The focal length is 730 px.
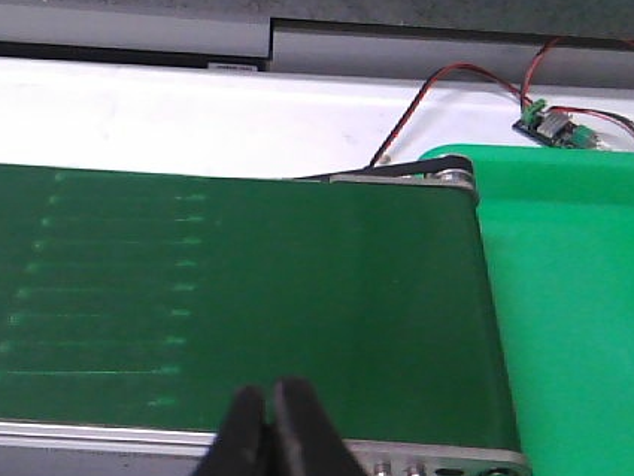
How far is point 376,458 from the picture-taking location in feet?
0.980

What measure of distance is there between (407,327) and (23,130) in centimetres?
31.0

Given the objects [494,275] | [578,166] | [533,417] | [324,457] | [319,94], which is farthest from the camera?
[319,94]

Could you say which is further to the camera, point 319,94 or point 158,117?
point 319,94

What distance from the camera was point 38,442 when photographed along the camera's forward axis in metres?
0.293

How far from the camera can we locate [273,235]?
1.202 ft

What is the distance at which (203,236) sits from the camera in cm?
36.2

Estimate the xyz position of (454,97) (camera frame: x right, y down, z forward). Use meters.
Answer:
(0.102, -0.104, 0.558)

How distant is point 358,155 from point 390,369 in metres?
0.218

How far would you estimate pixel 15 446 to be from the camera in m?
0.294

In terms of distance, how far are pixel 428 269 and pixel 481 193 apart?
0.464ft

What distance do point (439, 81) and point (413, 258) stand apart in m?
0.249

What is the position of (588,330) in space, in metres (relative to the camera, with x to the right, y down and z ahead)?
(0.151, 0.052, 0.424)

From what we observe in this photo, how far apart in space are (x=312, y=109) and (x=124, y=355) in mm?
277

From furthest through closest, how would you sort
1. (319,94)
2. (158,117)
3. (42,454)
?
(319,94) → (158,117) → (42,454)

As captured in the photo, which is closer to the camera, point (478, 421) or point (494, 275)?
point (478, 421)

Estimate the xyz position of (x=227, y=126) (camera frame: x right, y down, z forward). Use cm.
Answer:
(-6.3, -7.9, 51.6)

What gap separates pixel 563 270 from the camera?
452mm

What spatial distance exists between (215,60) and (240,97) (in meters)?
0.049

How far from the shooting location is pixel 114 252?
350 mm

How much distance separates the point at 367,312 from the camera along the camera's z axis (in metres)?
0.341

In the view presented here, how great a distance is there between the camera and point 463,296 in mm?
351

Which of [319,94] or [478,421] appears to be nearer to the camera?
[478,421]
